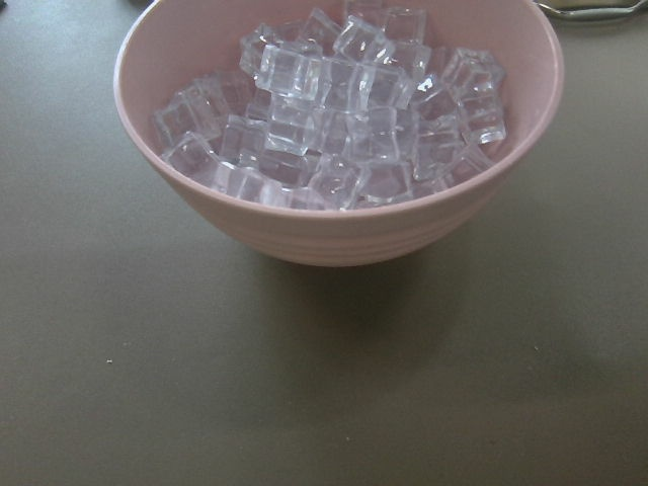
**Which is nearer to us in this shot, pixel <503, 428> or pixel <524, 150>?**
pixel <524, 150>

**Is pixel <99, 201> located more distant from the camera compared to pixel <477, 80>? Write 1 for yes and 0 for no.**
1

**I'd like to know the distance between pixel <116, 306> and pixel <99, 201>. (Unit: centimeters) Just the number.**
7.9

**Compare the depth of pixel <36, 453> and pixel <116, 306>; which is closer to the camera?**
pixel <36, 453>

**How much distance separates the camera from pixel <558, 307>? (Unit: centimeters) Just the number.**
24.6

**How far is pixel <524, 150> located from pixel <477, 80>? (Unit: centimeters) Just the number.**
8.6

